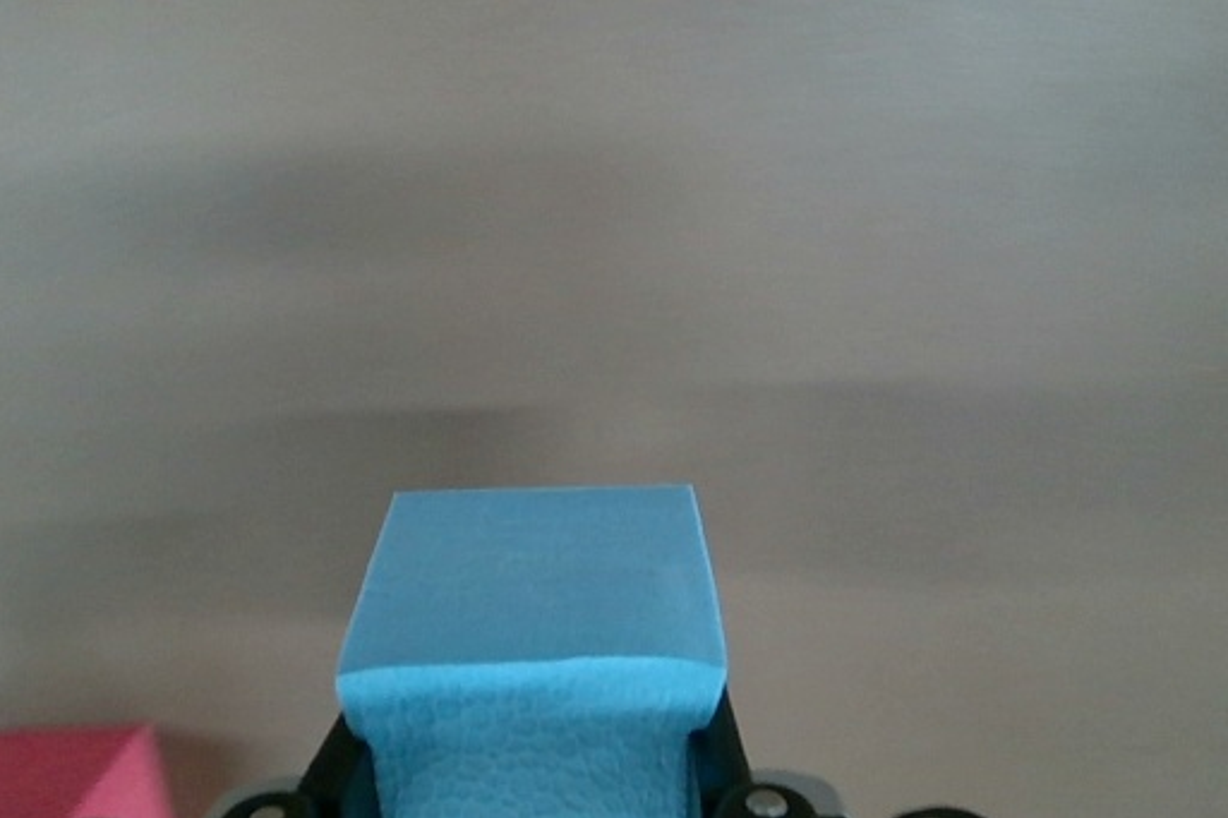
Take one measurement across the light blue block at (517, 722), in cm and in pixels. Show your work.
Real size ≈ 5.0 cm
Endpoints: (351, 722), (703, 722)
Apparent size = 703 - 351 = 352 px
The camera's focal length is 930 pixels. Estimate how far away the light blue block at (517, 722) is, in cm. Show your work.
Distance from the camera = focal length · real size / apparent size = 930 · 5.0 / 352 = 13.2 cm
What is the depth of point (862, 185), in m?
0.266
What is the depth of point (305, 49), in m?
0.262
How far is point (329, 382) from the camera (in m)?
0.288
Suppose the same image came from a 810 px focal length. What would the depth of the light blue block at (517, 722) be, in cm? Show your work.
Distance from the camera = focal length · real size / apparent size = 810 · 5.0 / 352 = 11.5 cm
